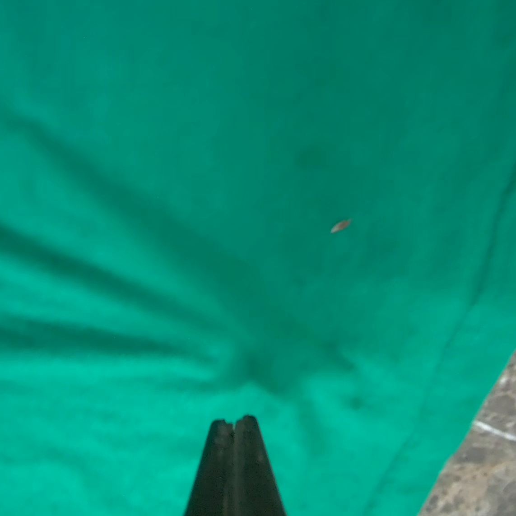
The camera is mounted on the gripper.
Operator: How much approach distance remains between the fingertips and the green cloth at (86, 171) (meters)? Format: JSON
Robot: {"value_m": 0.025}
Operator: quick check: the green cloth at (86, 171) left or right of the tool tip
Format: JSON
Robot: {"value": "left"}
